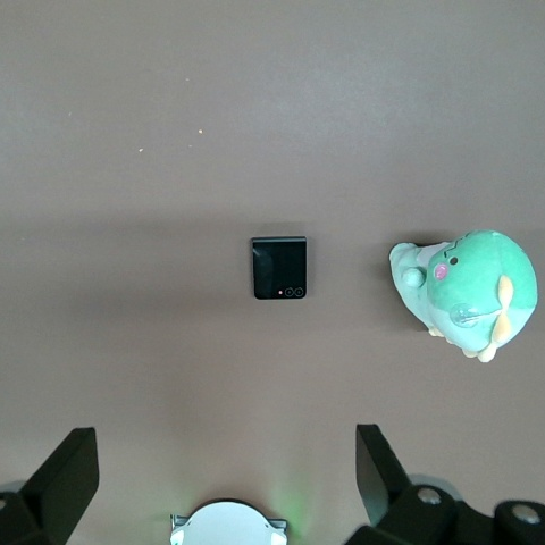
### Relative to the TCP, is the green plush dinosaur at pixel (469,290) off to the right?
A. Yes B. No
A.

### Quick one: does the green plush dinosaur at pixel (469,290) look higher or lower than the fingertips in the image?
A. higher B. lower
A.

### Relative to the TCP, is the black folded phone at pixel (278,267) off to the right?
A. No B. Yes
B.

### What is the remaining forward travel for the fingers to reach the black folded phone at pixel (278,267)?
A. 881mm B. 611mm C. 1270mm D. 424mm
D.

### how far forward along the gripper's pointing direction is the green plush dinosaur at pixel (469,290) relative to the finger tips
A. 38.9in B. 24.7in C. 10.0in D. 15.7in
C.

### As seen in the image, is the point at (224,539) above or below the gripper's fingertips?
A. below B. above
A.

